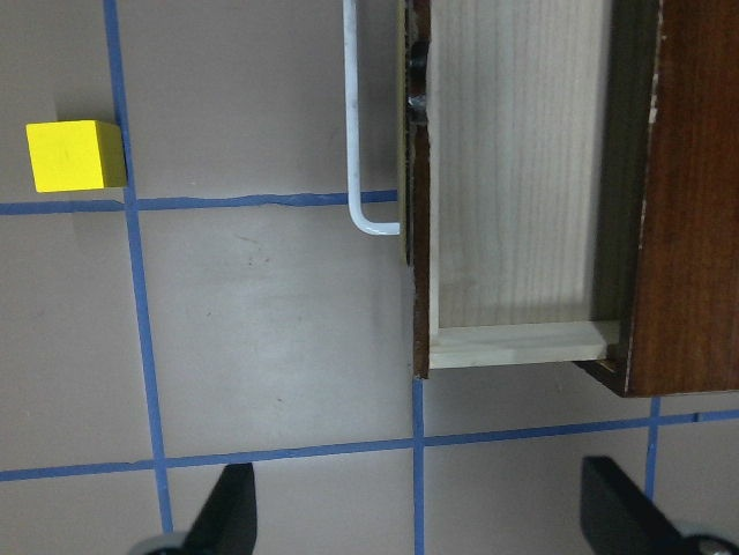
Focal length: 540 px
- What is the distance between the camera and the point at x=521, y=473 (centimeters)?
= 53.2
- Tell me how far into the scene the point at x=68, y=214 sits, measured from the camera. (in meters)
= 0.445
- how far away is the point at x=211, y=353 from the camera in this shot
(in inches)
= 18.8
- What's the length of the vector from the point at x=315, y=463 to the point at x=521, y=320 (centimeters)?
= 25.4
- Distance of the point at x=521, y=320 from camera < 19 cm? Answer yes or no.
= no
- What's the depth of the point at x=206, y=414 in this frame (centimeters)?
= 48.8
